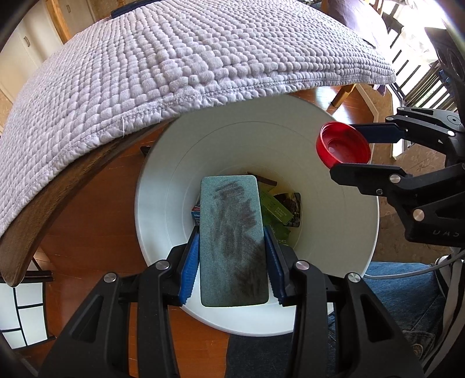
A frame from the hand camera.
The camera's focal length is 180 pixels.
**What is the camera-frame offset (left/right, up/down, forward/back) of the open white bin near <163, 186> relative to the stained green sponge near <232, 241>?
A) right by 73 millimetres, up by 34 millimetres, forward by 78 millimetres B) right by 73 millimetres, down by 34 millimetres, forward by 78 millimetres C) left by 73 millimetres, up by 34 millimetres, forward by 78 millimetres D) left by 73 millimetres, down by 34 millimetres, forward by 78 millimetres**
C

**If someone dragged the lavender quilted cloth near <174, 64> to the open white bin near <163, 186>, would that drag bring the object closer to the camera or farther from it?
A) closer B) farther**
B

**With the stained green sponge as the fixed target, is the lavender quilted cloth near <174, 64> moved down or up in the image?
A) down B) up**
A

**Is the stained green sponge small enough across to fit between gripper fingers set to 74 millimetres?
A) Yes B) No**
A

